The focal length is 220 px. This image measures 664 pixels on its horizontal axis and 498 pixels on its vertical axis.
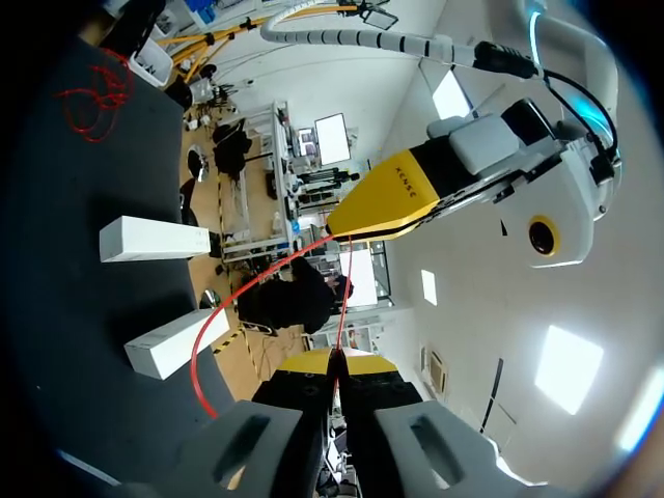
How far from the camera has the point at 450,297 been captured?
284.5 cm

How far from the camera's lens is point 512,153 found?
2.74 inches

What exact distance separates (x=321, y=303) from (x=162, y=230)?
144.7cm

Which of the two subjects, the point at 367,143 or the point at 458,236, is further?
the point at 367,143

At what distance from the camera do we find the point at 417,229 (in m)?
3.889

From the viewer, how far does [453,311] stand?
9.110 ft

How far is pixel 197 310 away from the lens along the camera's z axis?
1.647 feet

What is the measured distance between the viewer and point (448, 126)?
89 millimetres

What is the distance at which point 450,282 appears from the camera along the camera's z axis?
2830 millimetres

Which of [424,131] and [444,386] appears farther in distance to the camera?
[444,386]

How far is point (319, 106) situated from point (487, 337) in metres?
4.002

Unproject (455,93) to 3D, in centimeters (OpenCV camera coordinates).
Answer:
(122.3, -165.5, 155.7)

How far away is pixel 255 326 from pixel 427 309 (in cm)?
336.9

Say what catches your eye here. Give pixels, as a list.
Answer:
- strap (250,285)

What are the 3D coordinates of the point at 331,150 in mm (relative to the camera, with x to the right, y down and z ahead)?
(-71, -1173, 2299)

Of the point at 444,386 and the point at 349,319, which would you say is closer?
the point at 444,386

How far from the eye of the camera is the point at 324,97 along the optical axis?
270.0 centimetres

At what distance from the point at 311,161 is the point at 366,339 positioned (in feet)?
14.170
